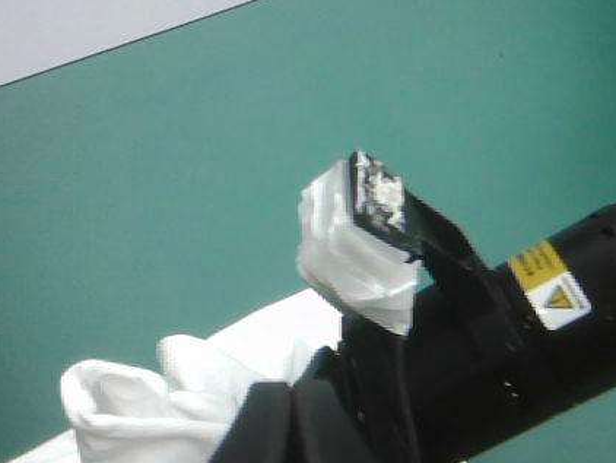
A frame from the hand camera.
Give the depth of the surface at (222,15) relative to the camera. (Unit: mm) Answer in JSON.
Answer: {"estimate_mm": 574}
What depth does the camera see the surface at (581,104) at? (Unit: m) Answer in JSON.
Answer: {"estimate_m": 0.594}
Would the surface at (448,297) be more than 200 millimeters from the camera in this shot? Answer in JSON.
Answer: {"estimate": true}
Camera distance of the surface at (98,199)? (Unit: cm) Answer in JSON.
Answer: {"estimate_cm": 47.6}
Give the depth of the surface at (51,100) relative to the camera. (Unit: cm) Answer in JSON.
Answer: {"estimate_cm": 50.7}
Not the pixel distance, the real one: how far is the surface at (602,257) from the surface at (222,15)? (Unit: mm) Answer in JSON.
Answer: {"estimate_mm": 402}
